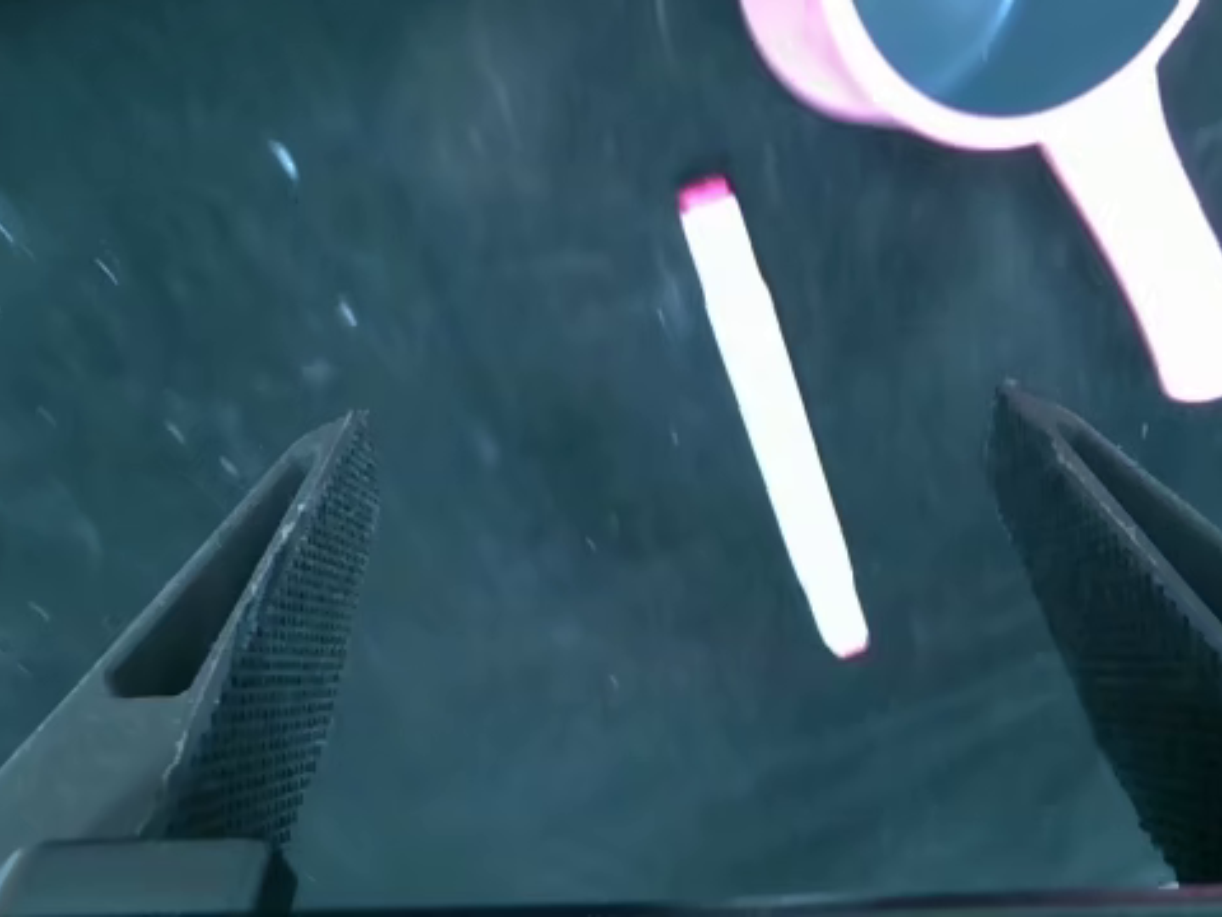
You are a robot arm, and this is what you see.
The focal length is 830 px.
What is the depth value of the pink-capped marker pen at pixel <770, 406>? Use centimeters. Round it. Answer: About 22 centimeters.
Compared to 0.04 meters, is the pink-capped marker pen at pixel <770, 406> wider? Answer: No.
